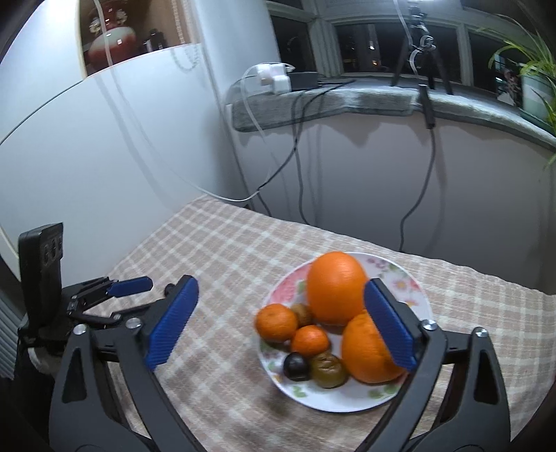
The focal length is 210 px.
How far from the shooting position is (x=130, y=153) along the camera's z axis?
362 mm

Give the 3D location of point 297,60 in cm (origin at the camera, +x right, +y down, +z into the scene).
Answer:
(8.6, -77.7, 83.3)

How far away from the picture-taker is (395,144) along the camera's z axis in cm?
32.2

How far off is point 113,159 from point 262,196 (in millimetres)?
430

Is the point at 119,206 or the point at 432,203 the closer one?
the point at 432,203

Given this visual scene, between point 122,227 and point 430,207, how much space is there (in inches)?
25.52

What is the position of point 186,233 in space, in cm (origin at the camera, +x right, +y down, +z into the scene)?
(-19.4, 2.9, 41.4)

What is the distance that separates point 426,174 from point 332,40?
0.966 metres

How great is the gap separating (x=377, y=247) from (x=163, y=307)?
29.0 centimetres

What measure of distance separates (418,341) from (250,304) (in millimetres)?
228

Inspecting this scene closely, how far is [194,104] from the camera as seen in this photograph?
0.451m

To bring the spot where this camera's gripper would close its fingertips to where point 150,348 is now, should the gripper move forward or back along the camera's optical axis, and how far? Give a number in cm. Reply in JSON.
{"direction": "back", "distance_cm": 7.2}

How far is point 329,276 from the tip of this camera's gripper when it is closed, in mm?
78

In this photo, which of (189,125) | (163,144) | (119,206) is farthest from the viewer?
(189,125)

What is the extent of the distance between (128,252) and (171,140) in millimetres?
283

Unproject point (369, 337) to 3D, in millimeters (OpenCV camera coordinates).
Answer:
(70, 91, 138)

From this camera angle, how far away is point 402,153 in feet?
1.065

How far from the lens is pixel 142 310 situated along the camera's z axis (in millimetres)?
152

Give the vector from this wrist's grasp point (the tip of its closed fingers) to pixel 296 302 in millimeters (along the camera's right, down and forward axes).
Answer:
(18, 58, 101)

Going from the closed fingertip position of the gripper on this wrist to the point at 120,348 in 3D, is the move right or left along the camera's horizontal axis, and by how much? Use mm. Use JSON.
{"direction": "left", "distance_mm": 57}

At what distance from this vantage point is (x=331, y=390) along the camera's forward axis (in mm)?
141

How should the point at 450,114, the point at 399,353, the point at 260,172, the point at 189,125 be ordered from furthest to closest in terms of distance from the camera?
1. the point at 260,172
2. the point at 189,125
3. the point at 450,114
4. the point at 399,353

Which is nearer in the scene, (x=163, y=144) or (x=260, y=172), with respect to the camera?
(x=163, y=144)

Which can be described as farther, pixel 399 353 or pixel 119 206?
pixel 119 206

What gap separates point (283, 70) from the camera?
386 millimetres

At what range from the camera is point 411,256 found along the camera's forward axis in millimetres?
261

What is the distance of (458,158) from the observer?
0.255m
